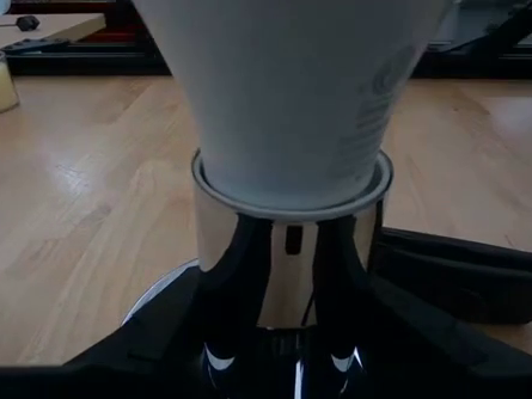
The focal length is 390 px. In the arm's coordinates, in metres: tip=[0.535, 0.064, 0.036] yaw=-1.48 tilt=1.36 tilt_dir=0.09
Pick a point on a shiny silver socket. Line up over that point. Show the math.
Shiny silver socket: pixel (288, 256)
Going straight down, the gripper lands at: (274, 372)
Offset right in the picture: about -0.001 m
Offset up in the picture: about -0.022 m (measured parallel to the ground, though from here the point appears above the landing spot)
Picture right, in the arm's axes = (cos(yaw), sin(yaw)) = (cos(-1.48), sin(-1.48)) = (0.091, -0.996)
Picture up, in the arm's axes = (-sin(yaw), cos(yaw)) = (0.996, 0.091)
Move = offset right * picture right + offset up * picture up = -0.001 * (0.091, -0.996) + (-0.022) * (0.996, 0.091) = (-0.022, -0.001) m
New position = tip + move = (0.535, 0.064) + (-0.022, -0.001) = (0.513, 0.063) m
Distance to move = sqrt((-0.022)^2 + (-0.001)^2) = 0.022 m
Lined up before moving (within 0.02 m)? 0.022 >= 0.02, so no
